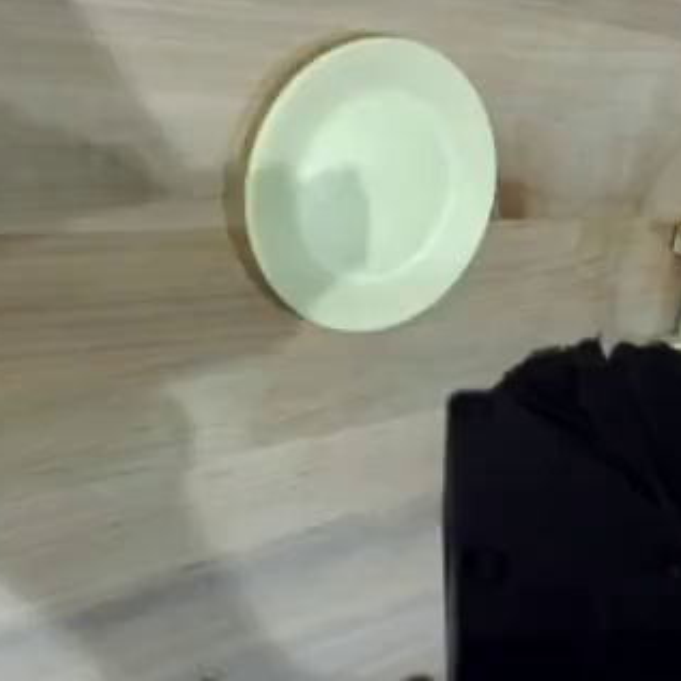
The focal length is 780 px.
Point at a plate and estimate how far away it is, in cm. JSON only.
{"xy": [370, 181], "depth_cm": 30.6}
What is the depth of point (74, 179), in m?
0.244
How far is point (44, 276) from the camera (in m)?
0.247
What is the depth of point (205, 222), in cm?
27.4
